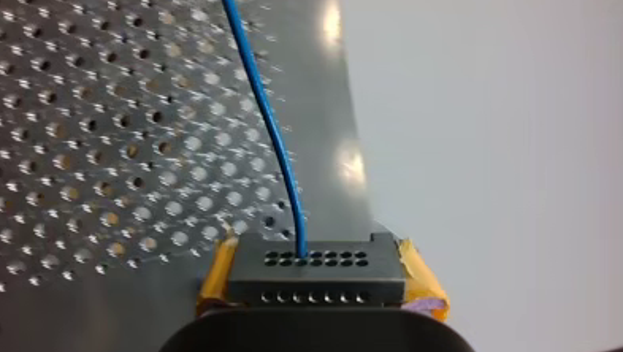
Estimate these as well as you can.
[request] What distance is there between pixel column 84, row 260 and pixel column 603, row 118, in cm?
[reply] 41.2 cm
[request] From where this photo was taken, how far away is pixel column 121, row 313, in cm?
[reply] 30.7 cm
[request] What's the depth to pixel column 416, row 59, in cm?
[reply] 36.4 cm
[request] If you measured from the camera, would pixel column 451, row 251 or pixel column 84, row 260 be closer?
[reply] Pixel column 84, row 260
[request] What's the distance between pixel column 416, row 59 and pixel column 3, row 256, in cm?
[reply] 31.0 cm
[request] Distance of pixel column 603, row 118 from the lens, in cm?
[reply] 40.2 cm
